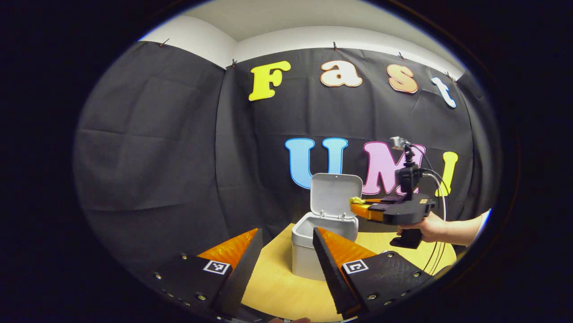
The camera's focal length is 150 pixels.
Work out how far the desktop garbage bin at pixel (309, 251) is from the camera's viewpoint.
40.4 cm
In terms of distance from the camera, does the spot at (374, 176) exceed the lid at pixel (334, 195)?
yes
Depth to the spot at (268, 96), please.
78.9 cm
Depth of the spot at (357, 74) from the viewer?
60.6 cm
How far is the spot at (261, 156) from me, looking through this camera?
88.7 cm
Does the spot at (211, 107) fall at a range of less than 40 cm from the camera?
no
